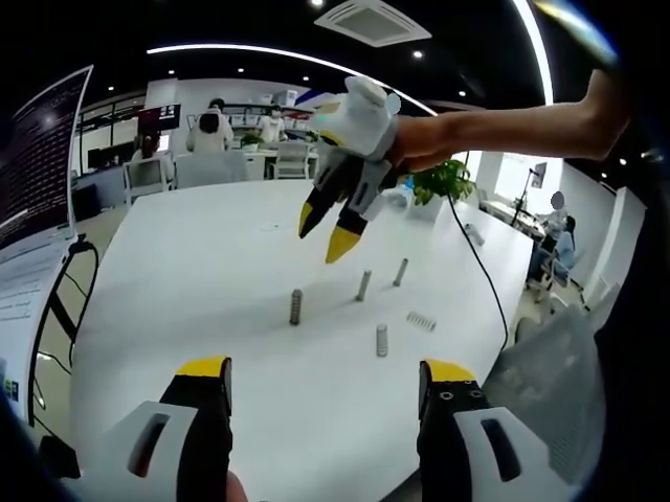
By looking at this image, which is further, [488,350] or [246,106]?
[246,106]

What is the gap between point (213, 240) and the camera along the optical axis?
1.575 ft

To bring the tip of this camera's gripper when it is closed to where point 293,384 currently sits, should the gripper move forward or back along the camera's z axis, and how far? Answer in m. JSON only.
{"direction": "forward", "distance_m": 0.110}

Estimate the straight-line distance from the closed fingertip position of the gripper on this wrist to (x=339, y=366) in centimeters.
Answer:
16.1

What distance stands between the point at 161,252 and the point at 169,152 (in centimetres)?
304.5

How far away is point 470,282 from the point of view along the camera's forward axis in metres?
0.48

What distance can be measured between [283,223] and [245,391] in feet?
1.61

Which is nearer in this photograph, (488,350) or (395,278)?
(488,350)

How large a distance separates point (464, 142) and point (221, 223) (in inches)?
23.50

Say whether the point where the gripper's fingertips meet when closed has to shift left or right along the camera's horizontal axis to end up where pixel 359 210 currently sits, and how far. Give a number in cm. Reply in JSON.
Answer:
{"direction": "right", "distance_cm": 2.8}

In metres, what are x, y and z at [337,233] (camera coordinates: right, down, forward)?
(0.009, -0.030, 0.246)

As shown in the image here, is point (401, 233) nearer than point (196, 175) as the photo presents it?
Yes

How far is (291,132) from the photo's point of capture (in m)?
4.67

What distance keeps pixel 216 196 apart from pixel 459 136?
2.824ft

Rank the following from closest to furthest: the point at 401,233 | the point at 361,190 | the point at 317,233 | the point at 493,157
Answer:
the point at 361,190, the point at 317,233, the point at 401,233, the point at 493,157

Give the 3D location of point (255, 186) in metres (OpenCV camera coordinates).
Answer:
(-0.351, -0.354, 0.971)

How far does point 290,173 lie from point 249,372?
3120 mm

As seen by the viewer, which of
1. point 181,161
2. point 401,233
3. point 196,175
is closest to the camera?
point 401,233

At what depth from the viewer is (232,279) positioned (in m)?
0.37

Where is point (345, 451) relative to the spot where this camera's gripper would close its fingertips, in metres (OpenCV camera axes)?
(0.013, 0.133, 0.045)

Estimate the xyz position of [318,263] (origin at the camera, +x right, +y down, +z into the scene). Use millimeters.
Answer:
(-23, 4, 462)

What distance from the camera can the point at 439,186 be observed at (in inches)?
30.80

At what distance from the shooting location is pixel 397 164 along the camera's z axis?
22.1 centimetres

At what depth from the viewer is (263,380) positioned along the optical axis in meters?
0.22

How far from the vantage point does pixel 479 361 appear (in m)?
0.27

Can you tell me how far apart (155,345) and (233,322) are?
4.98 inches

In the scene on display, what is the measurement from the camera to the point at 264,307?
32.6 centimetres
